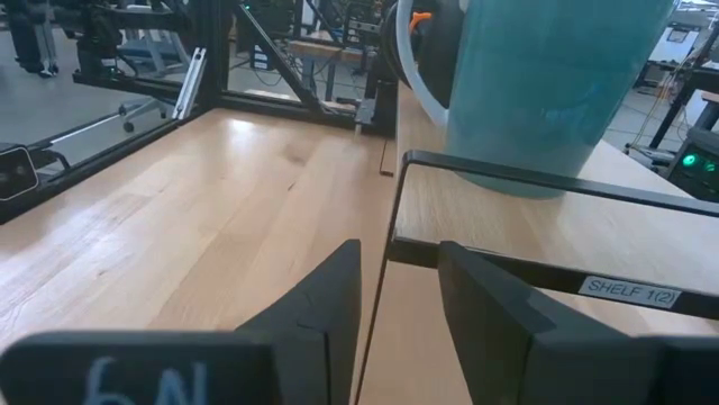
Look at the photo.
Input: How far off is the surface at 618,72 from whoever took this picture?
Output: 16.2 cm
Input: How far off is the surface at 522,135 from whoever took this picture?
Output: 18.3 cm
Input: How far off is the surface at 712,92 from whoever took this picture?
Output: 310.4 cm
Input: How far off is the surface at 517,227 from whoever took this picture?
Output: 15.5 cm
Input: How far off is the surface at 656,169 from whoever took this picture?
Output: 334.4 cm
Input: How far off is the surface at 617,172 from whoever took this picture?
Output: 24.8 cm
